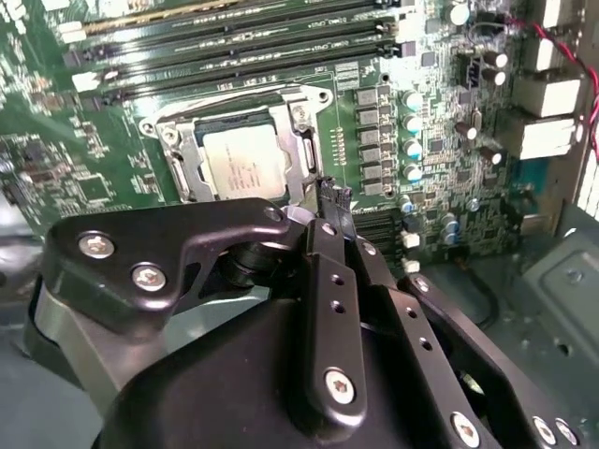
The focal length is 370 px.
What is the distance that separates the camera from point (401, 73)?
0.606 ft

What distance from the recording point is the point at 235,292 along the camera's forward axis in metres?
0.11

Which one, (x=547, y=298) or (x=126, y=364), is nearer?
(x=126, y=364)

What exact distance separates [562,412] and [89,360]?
106mm

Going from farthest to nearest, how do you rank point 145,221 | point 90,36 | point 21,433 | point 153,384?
point 21,433
point 90,36
point 145,221
point 153,384

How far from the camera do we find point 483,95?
0.626 feet

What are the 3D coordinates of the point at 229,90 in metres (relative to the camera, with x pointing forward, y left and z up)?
(0.187, 0.034, 0.066)

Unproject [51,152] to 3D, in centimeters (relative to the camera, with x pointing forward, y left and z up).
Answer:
(20.3, 13.7, 3.8)

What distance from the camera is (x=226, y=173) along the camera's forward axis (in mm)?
203

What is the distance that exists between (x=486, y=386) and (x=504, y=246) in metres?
0.17

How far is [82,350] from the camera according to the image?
0.07 metres

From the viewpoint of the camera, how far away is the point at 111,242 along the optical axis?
7.5cm

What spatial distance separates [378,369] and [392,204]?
153 millimetres

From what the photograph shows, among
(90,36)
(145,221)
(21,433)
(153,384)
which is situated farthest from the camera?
(21,433)

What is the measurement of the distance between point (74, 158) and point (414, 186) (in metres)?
0.19

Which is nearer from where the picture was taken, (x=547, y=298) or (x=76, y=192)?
(x=547, y=298)

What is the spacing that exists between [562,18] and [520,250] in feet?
0.44

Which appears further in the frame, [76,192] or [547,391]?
[76,192]

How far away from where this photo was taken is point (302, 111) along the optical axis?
18.9cm

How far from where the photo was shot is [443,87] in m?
0.19

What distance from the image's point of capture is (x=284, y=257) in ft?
0.38

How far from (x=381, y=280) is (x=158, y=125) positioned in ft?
0.47

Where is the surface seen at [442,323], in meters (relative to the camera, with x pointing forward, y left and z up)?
(0.108, -0.042, -0.030)
